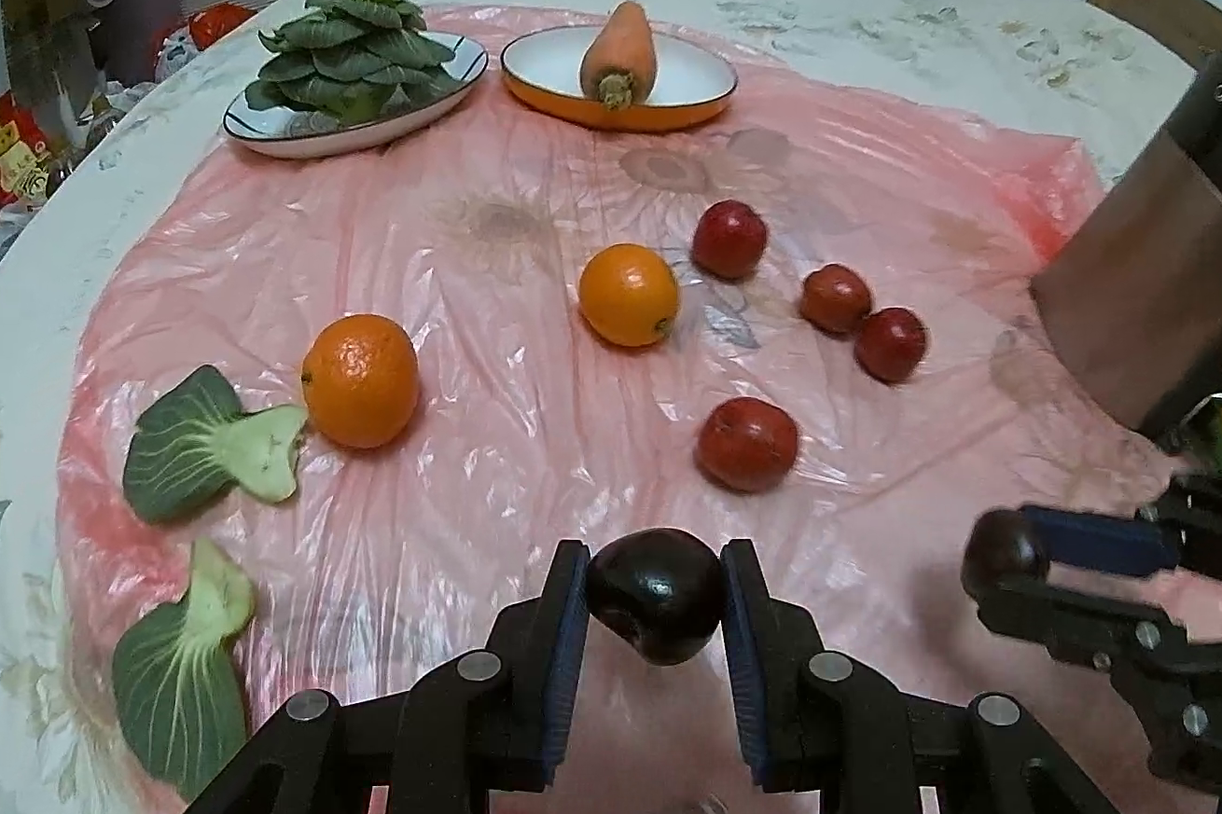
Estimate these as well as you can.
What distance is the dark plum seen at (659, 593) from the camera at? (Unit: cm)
The depth is 10.3 centimeters.

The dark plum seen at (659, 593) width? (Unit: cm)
About 2.8 centimeters, judging by the image.

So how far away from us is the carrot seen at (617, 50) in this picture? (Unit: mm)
The camera is 307 millimeters from the carrot seen at (617, 50).

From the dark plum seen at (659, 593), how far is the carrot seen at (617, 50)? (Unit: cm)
That's roughly 33.0 centimeters.

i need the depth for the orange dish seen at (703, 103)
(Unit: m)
Around 0.333 meters.

